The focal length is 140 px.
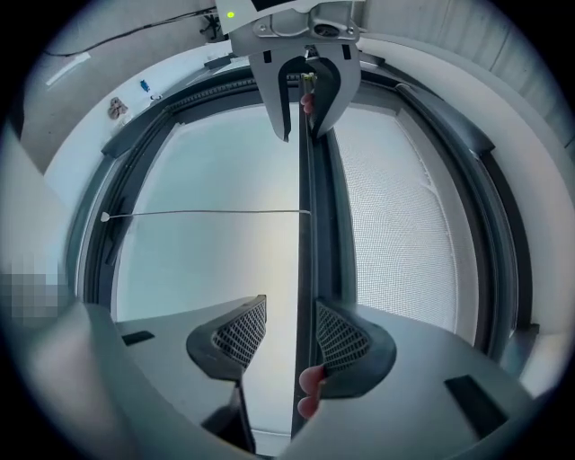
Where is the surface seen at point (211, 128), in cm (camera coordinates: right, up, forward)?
(-23.0, 29.8, 30.9)

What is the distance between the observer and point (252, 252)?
0.198m

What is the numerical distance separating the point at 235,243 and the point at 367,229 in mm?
207

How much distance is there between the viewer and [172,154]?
0.953 ft

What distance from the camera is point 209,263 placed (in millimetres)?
197

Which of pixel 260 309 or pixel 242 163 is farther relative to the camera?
pixel 242 163

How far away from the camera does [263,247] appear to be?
7.84 inches

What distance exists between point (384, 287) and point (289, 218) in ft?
0.583

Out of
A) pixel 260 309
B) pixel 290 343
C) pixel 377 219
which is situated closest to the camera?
pixel 260 309

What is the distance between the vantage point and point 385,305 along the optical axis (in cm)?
15.9

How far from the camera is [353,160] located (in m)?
0.236

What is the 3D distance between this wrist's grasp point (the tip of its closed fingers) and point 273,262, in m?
0.086

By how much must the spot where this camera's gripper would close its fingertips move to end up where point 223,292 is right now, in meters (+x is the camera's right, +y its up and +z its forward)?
(-0.094, -0.042, 0.075)

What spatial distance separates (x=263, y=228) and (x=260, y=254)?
40 millimetres

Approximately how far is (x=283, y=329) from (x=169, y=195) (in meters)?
0.347

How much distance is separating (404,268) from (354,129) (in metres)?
0.320

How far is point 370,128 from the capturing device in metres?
0.272

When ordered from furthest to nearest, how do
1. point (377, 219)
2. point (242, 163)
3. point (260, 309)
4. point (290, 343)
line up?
point (242, 163) → point (377, 219) → point (290, 343) → point (260, 309)

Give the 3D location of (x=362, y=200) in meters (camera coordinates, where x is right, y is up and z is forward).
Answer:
(0.121, 0.048, 0.208)

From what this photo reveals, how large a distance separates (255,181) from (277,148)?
0.090 m

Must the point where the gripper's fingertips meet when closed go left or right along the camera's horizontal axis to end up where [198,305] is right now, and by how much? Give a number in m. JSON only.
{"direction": "left", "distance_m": 0.126}

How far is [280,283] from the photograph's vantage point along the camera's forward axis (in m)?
0.181

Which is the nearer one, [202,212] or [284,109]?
[284,109]

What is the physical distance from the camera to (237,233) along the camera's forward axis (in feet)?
0.685

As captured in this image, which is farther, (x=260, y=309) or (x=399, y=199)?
(x=399, y=199)

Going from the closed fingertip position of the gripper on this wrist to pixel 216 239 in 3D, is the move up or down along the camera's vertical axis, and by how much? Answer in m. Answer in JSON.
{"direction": "up", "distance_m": 0.037}

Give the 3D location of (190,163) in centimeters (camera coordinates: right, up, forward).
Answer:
(-24.3, 16.2, 26.6)
